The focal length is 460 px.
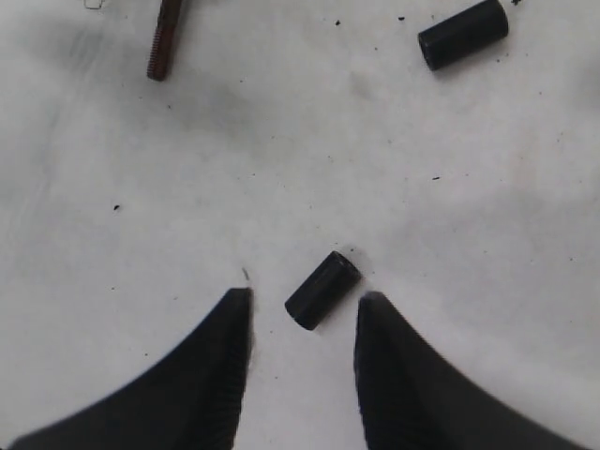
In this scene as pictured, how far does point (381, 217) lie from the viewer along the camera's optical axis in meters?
0.209

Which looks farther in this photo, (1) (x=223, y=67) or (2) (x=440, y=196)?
(1) (x=223, y=67)

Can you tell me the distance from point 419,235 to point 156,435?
0.160 meters

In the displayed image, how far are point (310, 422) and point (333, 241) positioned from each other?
0.082 meters

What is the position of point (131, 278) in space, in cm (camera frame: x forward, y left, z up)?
(24.4, 9.2, -3.9)

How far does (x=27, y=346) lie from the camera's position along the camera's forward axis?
26.0 centimetres

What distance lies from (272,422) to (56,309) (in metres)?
0.137

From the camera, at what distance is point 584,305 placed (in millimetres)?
182

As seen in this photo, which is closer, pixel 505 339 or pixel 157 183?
pixel 505 339

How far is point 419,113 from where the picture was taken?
0.208 meters

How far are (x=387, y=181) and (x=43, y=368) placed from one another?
0.214m

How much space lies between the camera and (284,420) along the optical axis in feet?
0.697

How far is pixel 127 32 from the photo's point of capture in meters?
0.261

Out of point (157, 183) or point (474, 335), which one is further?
point (157, 183)

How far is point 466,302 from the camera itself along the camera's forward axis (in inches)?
7.67

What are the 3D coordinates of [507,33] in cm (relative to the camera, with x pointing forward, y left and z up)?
(19.3, -8.4, 7.2)

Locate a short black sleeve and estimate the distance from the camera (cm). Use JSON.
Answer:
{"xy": [323, 290], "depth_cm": 20.1}

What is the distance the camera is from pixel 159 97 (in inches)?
9.85
